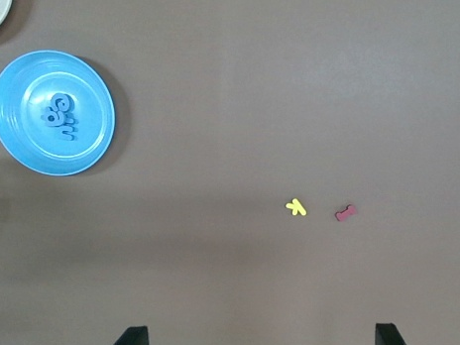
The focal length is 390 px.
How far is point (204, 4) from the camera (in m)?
0.605
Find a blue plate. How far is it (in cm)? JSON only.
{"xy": [53, 105], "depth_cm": 62.3}
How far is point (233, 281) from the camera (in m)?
0.688
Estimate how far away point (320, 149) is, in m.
0.644
